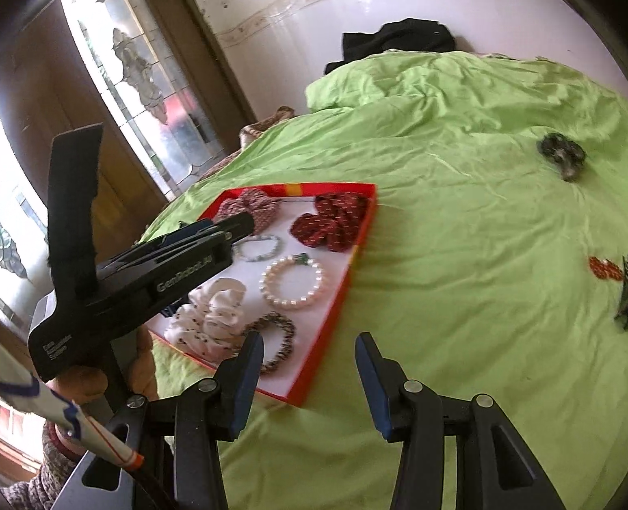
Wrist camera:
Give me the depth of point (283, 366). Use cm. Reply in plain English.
Measured from the camera, point (283, 366) is 18.9 centimetres away.

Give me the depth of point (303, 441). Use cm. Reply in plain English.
Measured from the camera, point (303, 441) is 14.1 centimetres away.

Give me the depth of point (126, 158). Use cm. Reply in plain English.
Measured from the camera, point (126, 158) is 71.6 centimetres away.

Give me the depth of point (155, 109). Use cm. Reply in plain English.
Measured from the camera, point (155, 109) is 74.4 centimetres away.

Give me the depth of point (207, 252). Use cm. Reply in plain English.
Measured from the camera, point (207, 252) is 11.7 centimetres away.

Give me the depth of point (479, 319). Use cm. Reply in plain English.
Measured from the camera, point (479, 319) is 16.9 centimetres away.

